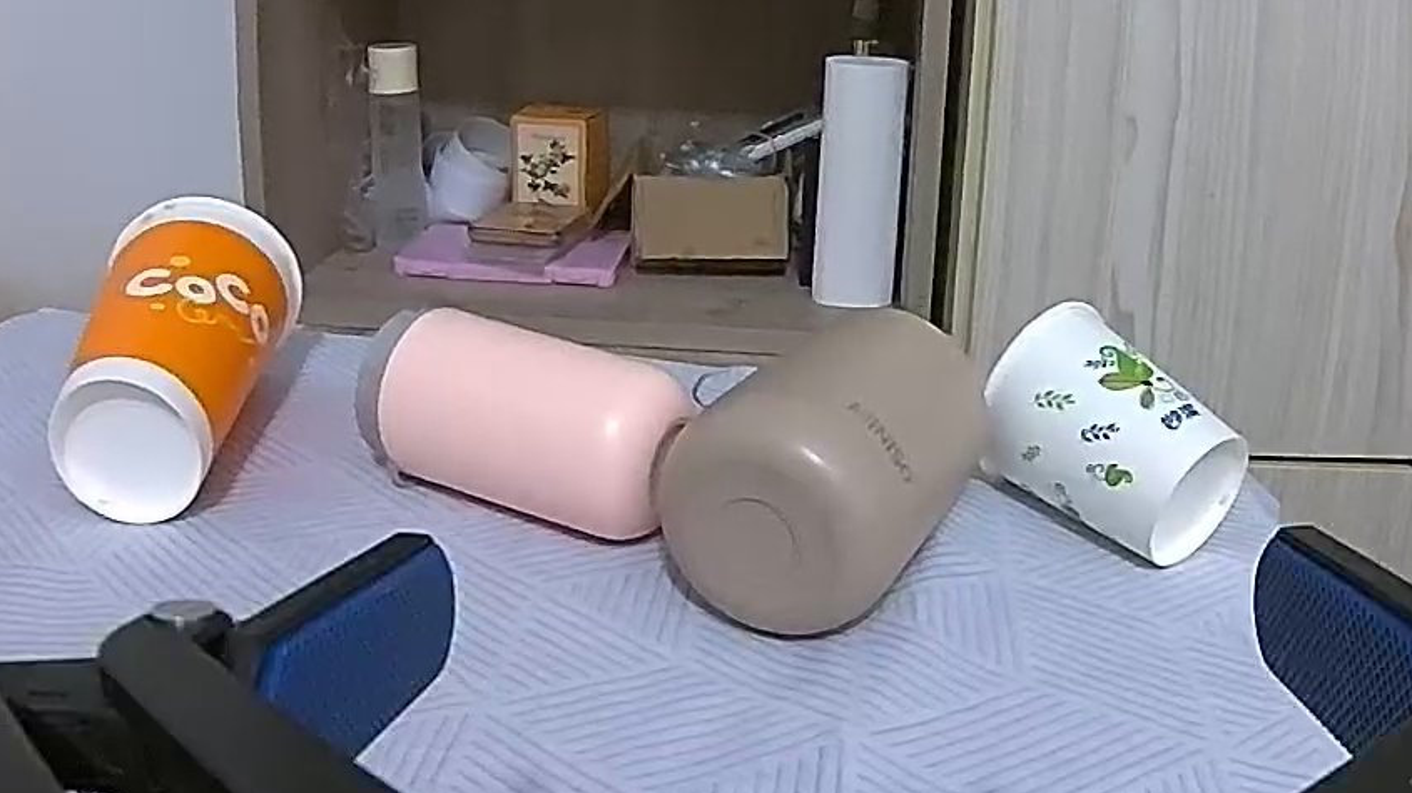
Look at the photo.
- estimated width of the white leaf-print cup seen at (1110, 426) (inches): 2.5
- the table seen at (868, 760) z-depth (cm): 30.7
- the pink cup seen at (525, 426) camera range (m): 0.400
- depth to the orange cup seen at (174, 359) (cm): 38.6
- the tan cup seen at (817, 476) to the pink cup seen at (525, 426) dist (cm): 11.8
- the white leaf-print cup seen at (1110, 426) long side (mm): 99
